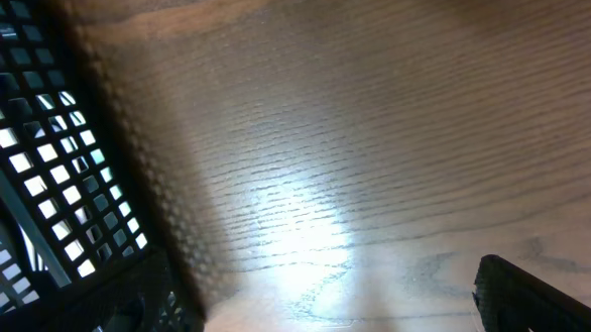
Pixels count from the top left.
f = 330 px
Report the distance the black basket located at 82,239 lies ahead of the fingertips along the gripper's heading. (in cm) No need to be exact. 6
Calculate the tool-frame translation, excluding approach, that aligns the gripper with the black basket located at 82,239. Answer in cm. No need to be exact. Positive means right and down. -12, 4
